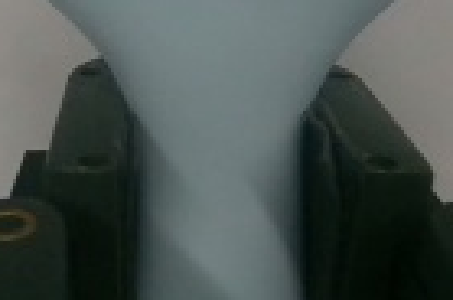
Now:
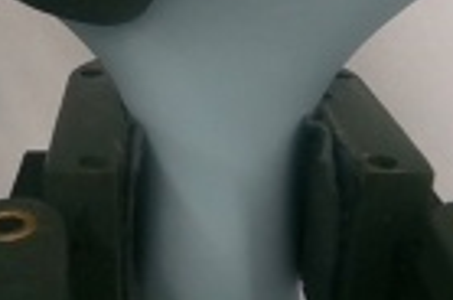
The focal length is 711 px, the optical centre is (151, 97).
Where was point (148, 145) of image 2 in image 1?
moved
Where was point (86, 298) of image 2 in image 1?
on the gripper
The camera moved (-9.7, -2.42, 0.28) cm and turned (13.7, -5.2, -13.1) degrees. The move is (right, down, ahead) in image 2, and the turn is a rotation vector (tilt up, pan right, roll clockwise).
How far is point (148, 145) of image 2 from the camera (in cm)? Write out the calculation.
Match in image 1: it moved, so can't triangulate
Depth: about 9.0 cm
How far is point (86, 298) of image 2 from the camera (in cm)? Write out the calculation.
Match in image 1: it moves with the camera, so can't triangulate
Depth: about 7.7 cm
